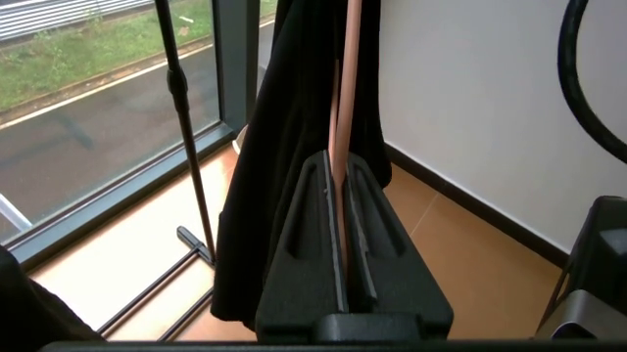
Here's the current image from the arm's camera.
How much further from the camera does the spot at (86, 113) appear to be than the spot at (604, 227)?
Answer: 0.65 m
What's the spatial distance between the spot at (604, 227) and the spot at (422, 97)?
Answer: 1.11 m
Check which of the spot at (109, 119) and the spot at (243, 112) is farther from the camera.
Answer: the spot at (243, 112)
